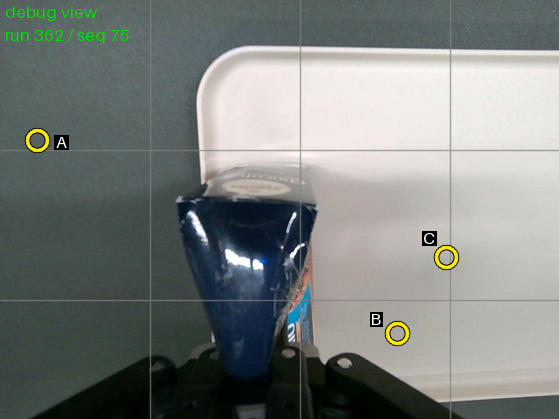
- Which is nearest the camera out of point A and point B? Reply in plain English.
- In this photo, of point A and point B, the one closer to the camera is point A.
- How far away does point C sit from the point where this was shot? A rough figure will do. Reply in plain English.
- From where the picture was taken, point C is about 26 cm away.
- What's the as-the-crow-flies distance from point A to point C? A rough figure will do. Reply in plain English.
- The distance from point A to point C is 30 cm.
